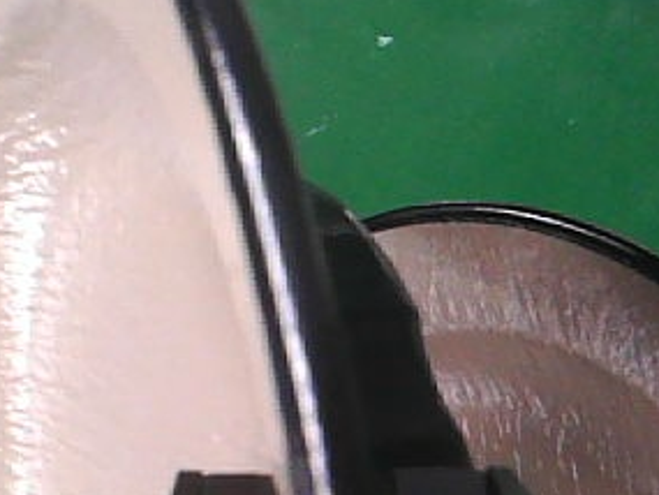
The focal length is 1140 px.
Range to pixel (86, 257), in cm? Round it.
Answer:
21
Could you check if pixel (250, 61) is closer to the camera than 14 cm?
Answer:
Yes.
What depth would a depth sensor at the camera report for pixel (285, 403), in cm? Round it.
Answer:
10
